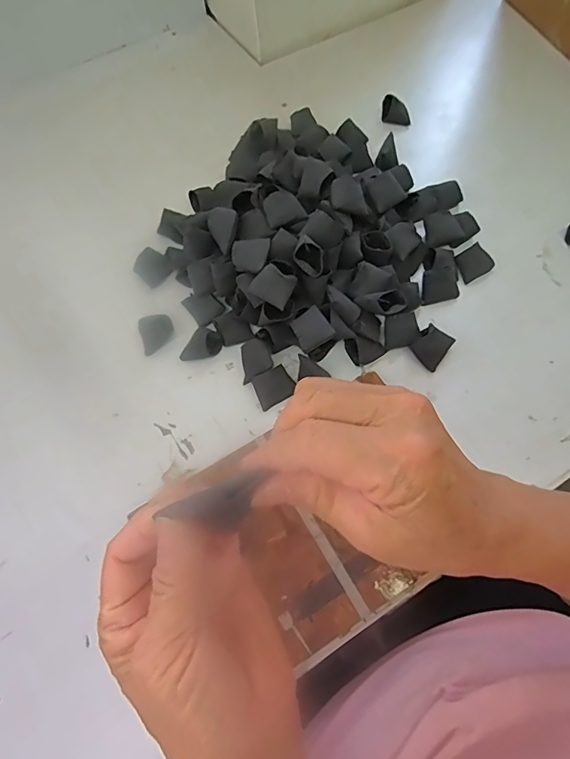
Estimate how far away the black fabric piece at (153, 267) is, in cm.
50.7
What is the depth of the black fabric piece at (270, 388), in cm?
44.5
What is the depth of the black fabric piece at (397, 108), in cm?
60.3
